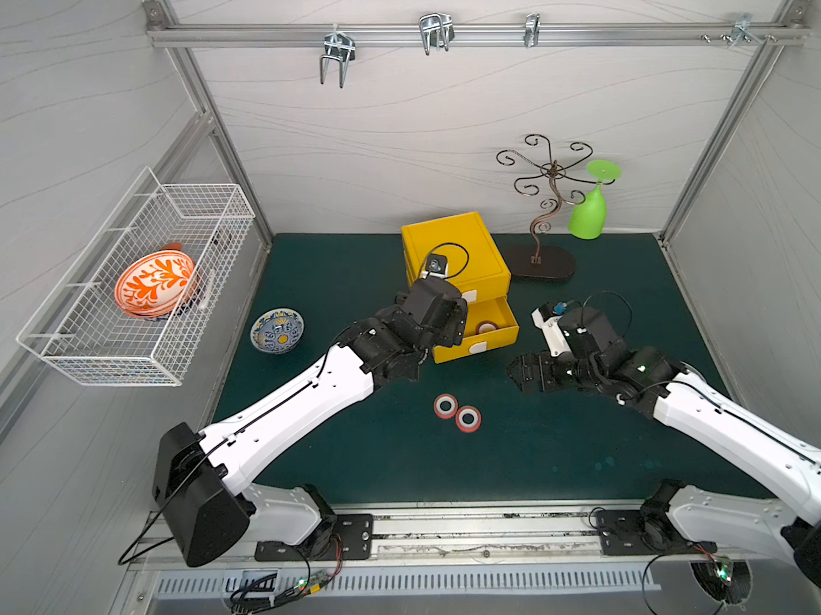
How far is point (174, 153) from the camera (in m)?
0.84
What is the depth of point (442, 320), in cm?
57.8
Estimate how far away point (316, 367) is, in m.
0.49
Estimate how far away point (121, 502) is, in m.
0.71
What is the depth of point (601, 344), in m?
0.59
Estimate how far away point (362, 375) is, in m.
0.49
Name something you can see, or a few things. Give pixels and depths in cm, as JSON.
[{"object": "bronze scroll metal stand", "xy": [533, 260], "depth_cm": 115.4}, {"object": "orange white patterned bowl", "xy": [155, 284], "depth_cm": 68.3}, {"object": "aluminium top rail", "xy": [791, 35], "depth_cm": 80.6}, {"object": "blue yellow patterned plate", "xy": [277, 331], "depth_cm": 101.6}, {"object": "white wire basket", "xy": [140, 301], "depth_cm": 65.8}, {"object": "green plastic wine glass", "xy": [586, 218], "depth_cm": 97.5}]
